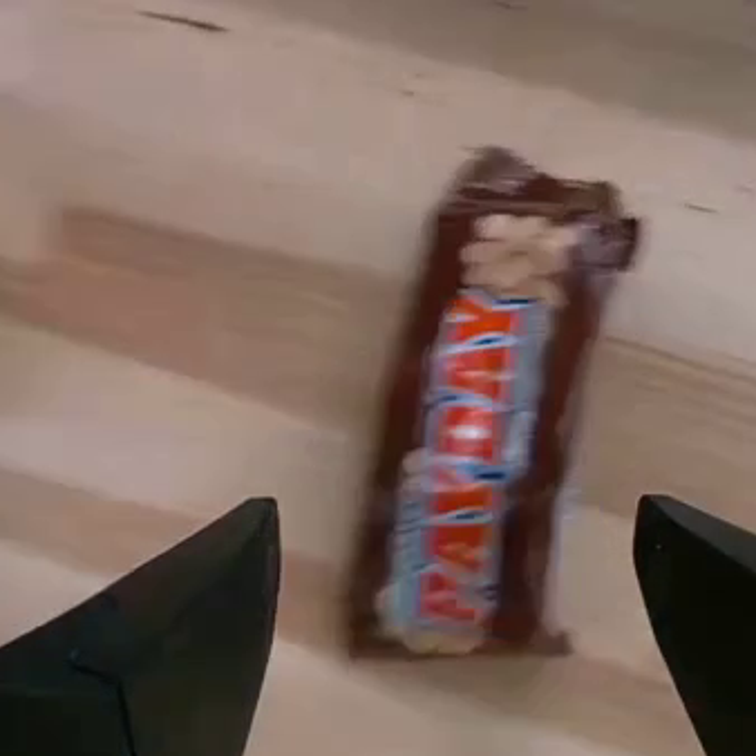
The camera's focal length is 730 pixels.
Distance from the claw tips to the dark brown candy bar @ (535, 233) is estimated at 5 centimeters.
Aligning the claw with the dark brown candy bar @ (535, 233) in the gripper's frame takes 1 centimeter right and 4 centimeters up.
